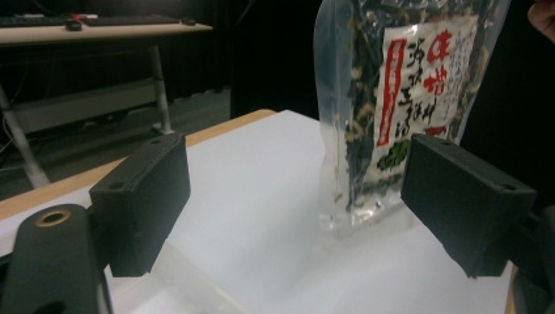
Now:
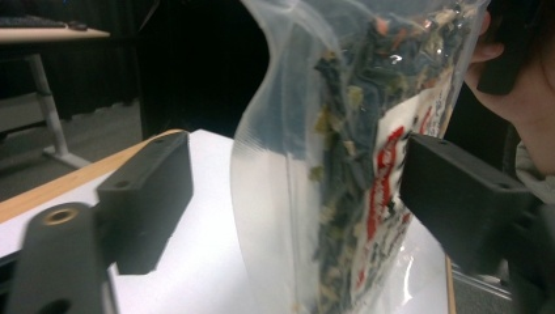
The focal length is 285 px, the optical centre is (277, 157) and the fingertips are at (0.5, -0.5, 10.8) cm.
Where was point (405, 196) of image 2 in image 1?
[453, 125]
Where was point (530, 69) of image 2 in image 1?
out of view
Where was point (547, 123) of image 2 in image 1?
out of view
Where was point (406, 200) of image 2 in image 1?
[453, 125]
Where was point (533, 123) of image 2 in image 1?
out of view
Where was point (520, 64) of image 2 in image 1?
out of view
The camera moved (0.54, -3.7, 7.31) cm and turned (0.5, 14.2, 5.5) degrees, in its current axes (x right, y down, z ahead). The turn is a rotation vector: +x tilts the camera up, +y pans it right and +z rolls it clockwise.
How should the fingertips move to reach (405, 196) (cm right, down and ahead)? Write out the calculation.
In image 1: (453, 125)
Lens distortion: small
Corrected for the turn = (453, 125) rotated by (-0.5, -14.2, -5.5) degrees = (364, 119)
Parallax in y = 119 - 196 = -77 px
Pixels from centre = 119 - 157 = -38 px
Depth = (focal length * move down - pixels from centre * move ahead) / parallax = (285 * (-3.7) - (-38) * 7.31) / (-77) = (-1054.5 - (-277.78)) / (-77) = -776.72 / (-77) = 10.1 cm
Right of the camera = (x - centre x) * depth / focal length = (405 - 277) * 10.1 / 285 = 4.5 cm
Down from the camera = (y - centre y) * depth / focal length = (196 - 157) * 10.1 / 285 = 1.4 cm
From the fingertips = (right, down, depth) - fingertips = (4.5, 1.4, 10.1) - (0.5, -0.5, 10.8) = (4.0, 1.9, -0.7) cm
Between the fingers? maybe
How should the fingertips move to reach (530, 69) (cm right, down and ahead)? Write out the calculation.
In image 1: out of view, so can't triangulate
Depth ~ 22.3 cm
Right of the camera ~ 20.0 cm
Down from the camera ~ -6.9 cm
From the fingertips = (right, down, depth) - fingertips = (20.0, -6.9, 22.3) - (0.5, -0.5, 10.8) = (19.5, -6.4, 11.5) cm
Between the fingers? no
